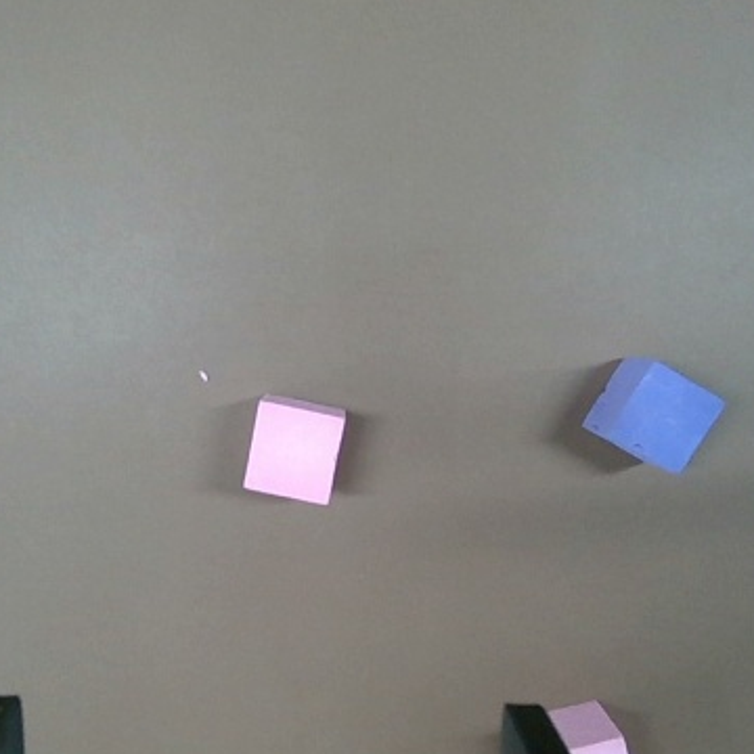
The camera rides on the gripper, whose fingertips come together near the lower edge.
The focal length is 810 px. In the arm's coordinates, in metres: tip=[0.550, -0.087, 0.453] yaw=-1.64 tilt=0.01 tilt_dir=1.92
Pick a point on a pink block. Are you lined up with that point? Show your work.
Pink block: at (296, 434)
Spot straight below the gripper: (306, 475)
Offset right in the picture: about -0.007 m
Offset up in the picture: about 0.028 m
Picture right, in the arm's axes = (cos(yaw), sin(yaw)) = (cos(-1.64), sin(-1.64)) = (-0.069, -0.998)
Picture up, in the arm's axes = (-sin(yaw), cos(yaw)) = (0.998, -0.069)
Move = offset right * picture right + offset up * picture up = -0.007 * (-0.069, -0.998) + 0.028 * (0.998, -0.069) = (0.028, 0.005) m
Target = tip + move = (0.550, -0.087) + (0.028, 0.005) = (0.578, -0.082) m
Length of the move = sqrt(0.028^2 + 0.005^2) = 0.028 m
Lined up (within 0.02 m)? 0.028 >= 0.02, so no
